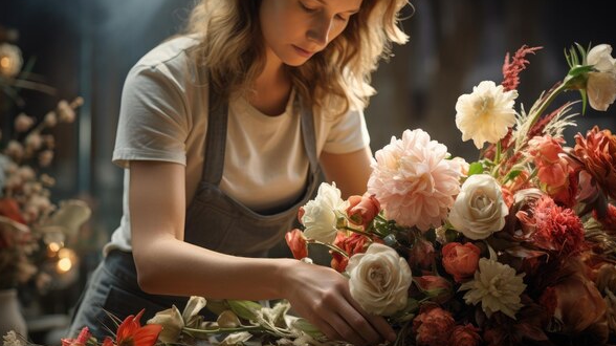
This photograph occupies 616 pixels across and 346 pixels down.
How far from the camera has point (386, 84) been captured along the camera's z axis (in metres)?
2.73

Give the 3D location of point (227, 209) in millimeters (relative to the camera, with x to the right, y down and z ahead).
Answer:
(-151, 68, 1472)

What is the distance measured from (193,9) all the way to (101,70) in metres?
1.99

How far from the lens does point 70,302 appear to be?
3.53 m

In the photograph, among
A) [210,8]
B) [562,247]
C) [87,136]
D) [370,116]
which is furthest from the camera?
[87,136]

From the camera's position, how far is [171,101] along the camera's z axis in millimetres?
1328

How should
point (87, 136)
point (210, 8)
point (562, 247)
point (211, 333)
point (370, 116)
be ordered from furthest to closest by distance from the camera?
point (87, 136), point (370, 116), point (210, 8), point (211, 333), point (562, 247)

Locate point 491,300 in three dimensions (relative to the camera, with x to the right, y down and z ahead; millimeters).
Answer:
(208, 144, 886)

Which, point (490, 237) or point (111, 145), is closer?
point (490, 237)

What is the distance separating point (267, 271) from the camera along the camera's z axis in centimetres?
105

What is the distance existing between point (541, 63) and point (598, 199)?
153 cm

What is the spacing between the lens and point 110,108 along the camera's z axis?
3.46 metres

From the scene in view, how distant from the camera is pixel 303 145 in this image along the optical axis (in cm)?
160

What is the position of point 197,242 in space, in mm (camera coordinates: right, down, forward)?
(-215, 135, 1523)

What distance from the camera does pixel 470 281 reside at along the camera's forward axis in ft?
2.94

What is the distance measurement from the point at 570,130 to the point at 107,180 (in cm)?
212

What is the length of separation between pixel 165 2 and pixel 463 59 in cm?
123

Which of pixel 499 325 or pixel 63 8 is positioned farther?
pixel 63 8

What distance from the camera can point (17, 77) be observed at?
3118mm

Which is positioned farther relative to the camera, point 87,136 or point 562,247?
point 87,136

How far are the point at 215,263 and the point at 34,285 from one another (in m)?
2.48

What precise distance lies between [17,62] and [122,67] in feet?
2.13

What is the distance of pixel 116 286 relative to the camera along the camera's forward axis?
1.54m
